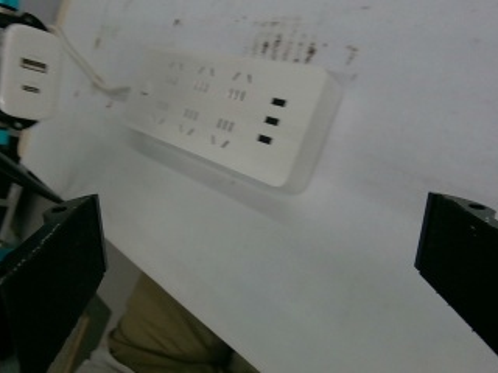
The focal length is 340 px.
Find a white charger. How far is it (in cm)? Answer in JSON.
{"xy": [24, 81], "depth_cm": 17.6}
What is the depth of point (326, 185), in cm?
24.0
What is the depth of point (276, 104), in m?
0.241
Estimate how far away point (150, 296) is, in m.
0.485
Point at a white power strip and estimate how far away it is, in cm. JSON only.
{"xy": [243, 111], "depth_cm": 25.9}
